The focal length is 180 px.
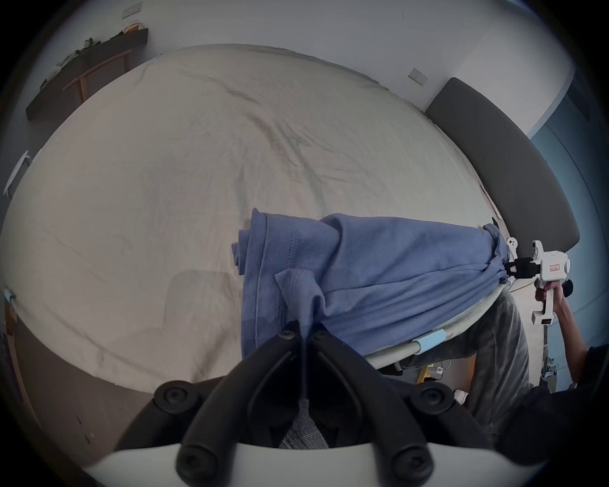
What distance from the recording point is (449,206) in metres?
0.338

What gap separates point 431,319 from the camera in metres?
0.154

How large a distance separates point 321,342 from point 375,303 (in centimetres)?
8.6

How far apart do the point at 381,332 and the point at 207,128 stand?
0.320 m

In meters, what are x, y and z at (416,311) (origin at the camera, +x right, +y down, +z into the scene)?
(0.113, 0.068, 0.153)

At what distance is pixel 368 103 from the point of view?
18.52 inches

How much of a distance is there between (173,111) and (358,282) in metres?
0.369

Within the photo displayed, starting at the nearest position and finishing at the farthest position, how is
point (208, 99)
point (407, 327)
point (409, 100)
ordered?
1. point (407, 327)
2. point (208, 99)
3. point (409, 100)

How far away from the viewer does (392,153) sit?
0.326 metres

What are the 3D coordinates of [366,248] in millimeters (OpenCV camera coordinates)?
(54, 4, 152)

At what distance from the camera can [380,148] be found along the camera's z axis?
0.313 m

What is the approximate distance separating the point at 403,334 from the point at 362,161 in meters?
0.252

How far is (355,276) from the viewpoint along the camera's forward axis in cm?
14.7

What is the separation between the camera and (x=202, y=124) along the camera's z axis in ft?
0.639

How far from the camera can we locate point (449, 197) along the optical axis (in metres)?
0.365

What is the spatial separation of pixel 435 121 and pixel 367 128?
4.416 ft

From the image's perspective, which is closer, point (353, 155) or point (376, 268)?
point (376, 268)

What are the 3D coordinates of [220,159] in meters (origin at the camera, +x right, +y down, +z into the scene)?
(-0.097, -0.098, 0.179)

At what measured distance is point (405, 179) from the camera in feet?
0.967

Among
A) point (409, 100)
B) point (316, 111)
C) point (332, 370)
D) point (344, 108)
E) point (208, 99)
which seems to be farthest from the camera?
point (409, 100)

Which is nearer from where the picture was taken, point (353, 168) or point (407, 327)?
point (407, 327)

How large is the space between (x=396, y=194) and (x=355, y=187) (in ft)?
0.285

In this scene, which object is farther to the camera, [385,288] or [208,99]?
[208,99]
